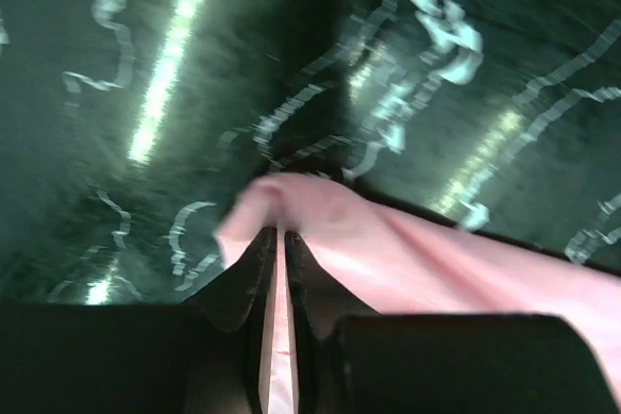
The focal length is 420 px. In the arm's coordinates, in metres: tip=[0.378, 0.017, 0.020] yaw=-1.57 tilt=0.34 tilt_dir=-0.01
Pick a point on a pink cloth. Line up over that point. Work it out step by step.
Pink cloth: pixel (421, 259)
Going straight down, the gripper lands at: (280, 242)
Gap right in the image ~ 0.053 m
Gap up in the image ~ -0.009 m
Image right, in the arm's axes = (cos(yaw), sin(yaw)) = (cos(-1.57), sin(-1.57)) = (0.001, -1.000)
Image up, in the arm's axes = (-sin(yaw), cos(yaw)) = (1.000, 0.001)
Move = gap right * image right + gap up * image up = 0.053 * (0.001, -1.000) + (-0.009) * (1.000, 0.001) = (-0.009, -0.053) m
Goal = tip + move = (0.378, 0.017) + (-0.009, -0.053) = (0.369, -0.036) m
Distance to move = sqrt((-0.009)**2 + (-0.053)**2) = 0.054 m
Already lined up (within 0.02 m)? 0.054 >= 0.02, so no
